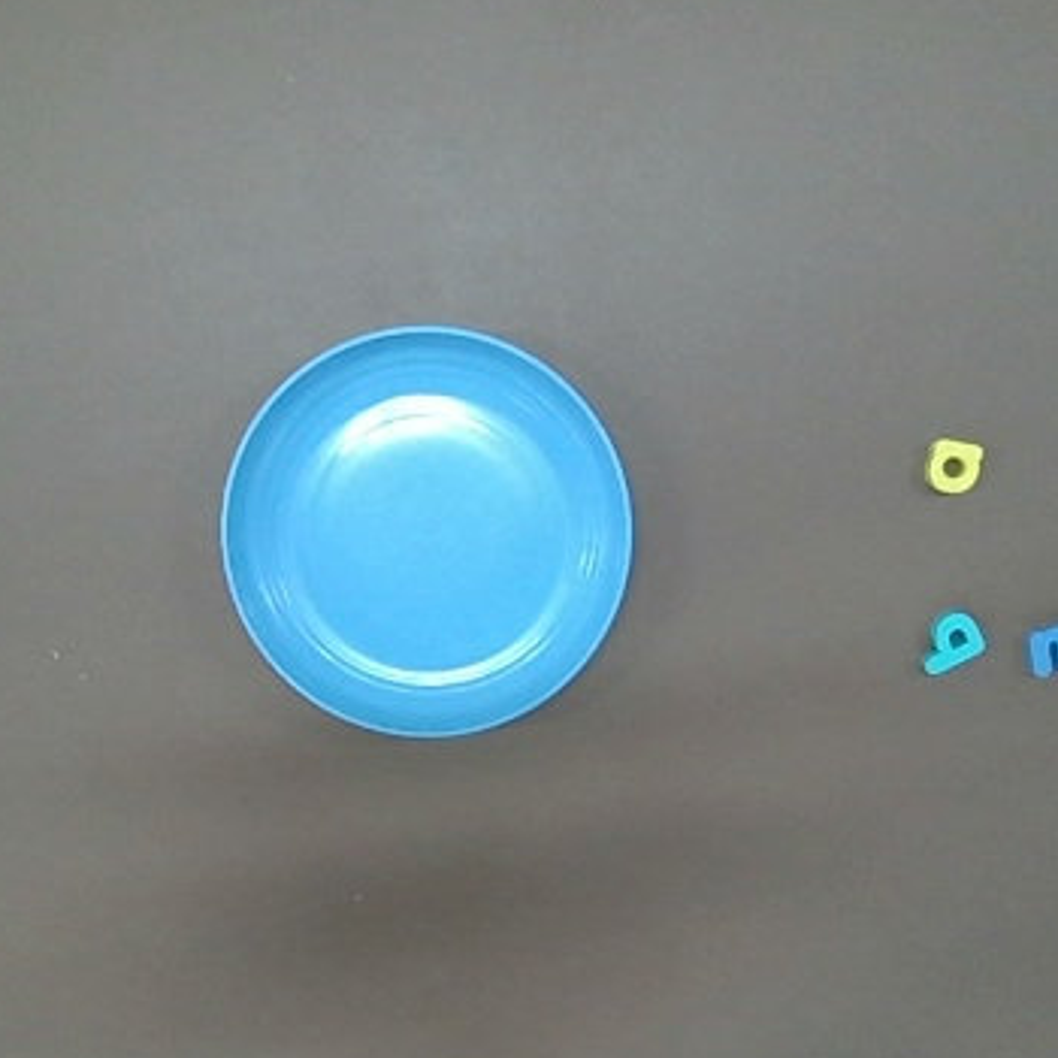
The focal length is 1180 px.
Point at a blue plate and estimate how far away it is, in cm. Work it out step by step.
Position in the image: (424, 524)
Opposite edges: (426, 327), (426, 736)
Size in the image = 736 − 327 = 409 px
Real size ≈ 19.7 cm
Depth = focal length × real size / size in the image = 1180 × 19.7 / 409 = 56.8 cm
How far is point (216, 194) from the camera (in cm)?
55.9
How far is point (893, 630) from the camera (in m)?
0.595
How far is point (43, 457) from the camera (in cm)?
58.4
